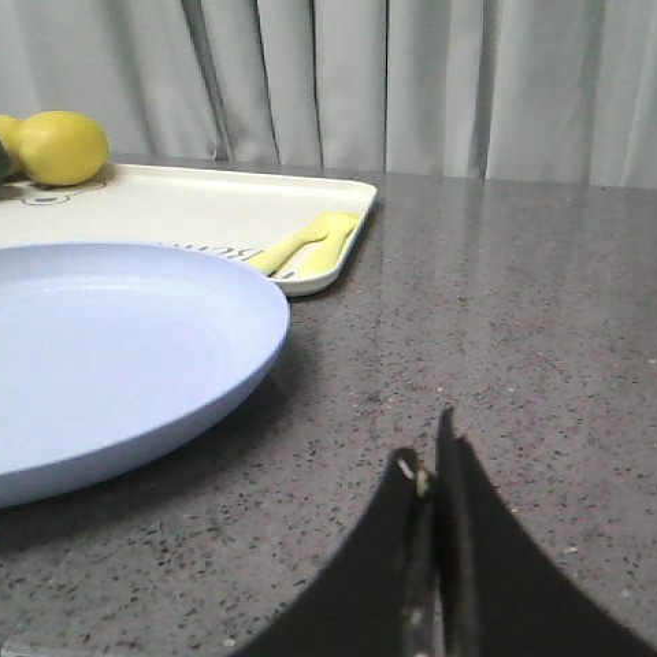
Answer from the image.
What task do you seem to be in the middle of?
It's not clear yet, but I seem to be about to handle the tableware or food on the table, as my gripper is empty.
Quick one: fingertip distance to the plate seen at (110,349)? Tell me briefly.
Estimated at 27.6 centimeters.
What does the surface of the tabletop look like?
Speckled, like granite
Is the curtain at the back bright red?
No, it's pale grey or whitish.
